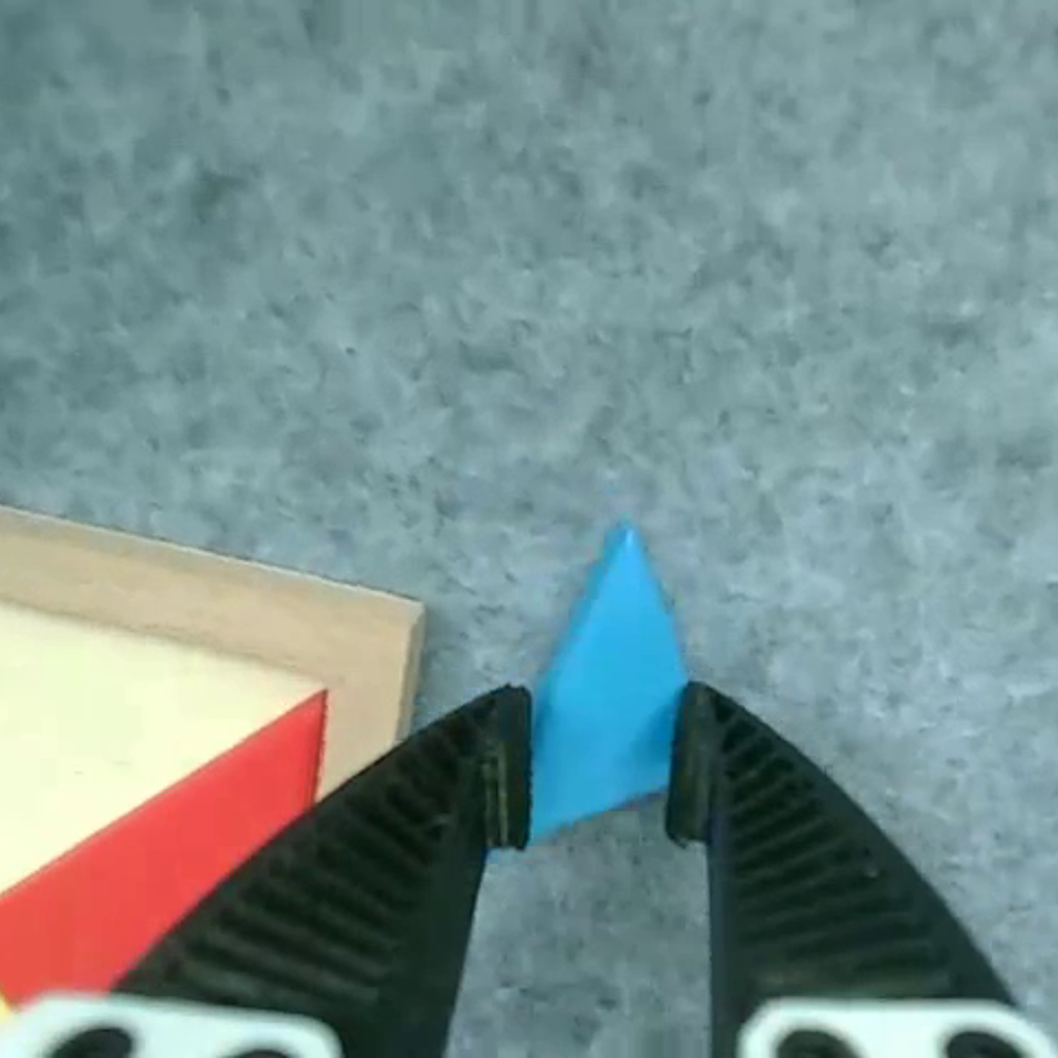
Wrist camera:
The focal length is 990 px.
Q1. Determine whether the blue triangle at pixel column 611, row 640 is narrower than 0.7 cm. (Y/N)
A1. N.

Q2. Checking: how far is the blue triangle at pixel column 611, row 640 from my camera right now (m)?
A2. 0.120

